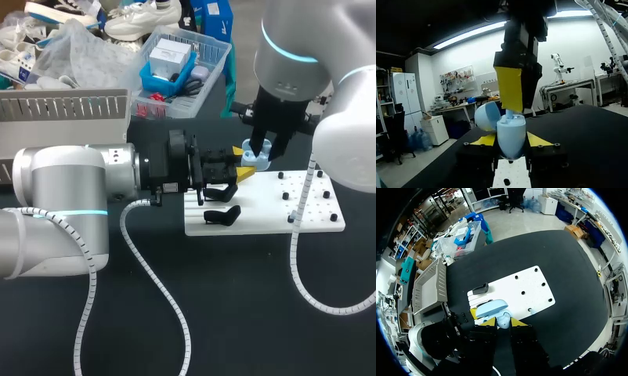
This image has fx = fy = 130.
### Could you figure out which of the pale blue case seen at (511,136) and point (409,69) is farther away? Tell me briefly.
point (409,69)

### Could you figure out which of point (524,48) and point (565,31) is farther away? Tell me briefly.
point (565,31)

### Could you figure out which of point (431,82) and point (564,62) is farther away? Tell me briefly.
point (431,82)

### Could you figure out which of point (541,12) and point (453,58) is farther away? Tell me briefly.
point (453,58)

### Can you measure point (564,62) to the pale blue case seen at (511,136)? Tell me briefly.
roughly 3.18 metres

### How distant is point (541,12) from point (431,82)? Answer in a sentence.
They're about 4.11 metres apart.

### How much distance lies between point (524,48) and point (409,69), point to point? Tell me briefly.
roughly 4.25 metres

